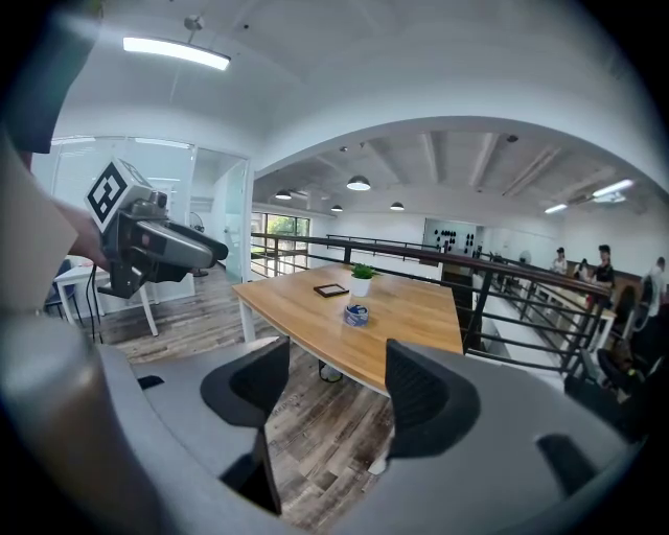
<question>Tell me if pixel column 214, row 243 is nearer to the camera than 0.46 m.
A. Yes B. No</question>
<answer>A</answer>
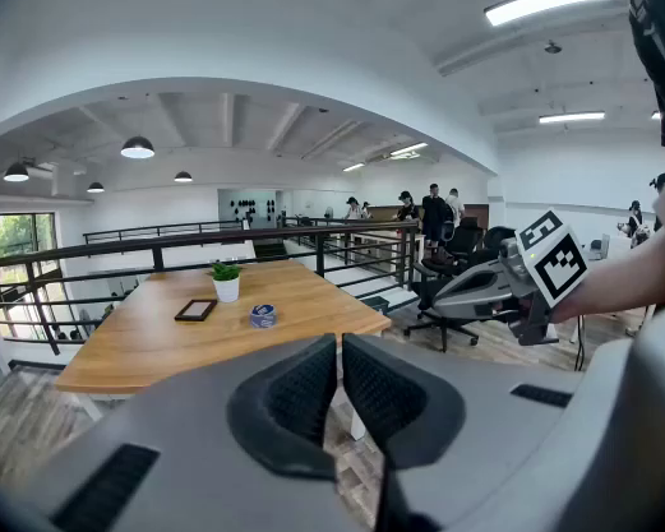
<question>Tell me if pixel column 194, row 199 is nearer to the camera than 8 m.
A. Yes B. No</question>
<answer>A</answer>
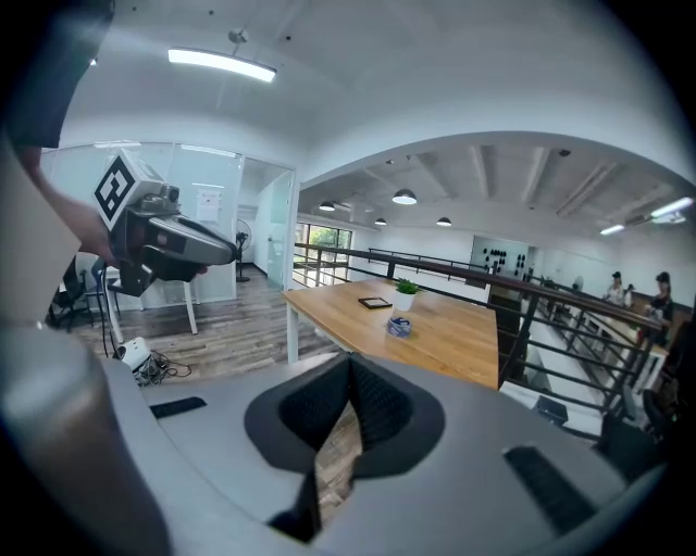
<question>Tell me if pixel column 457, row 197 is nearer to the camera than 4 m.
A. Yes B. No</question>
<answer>B</answer>
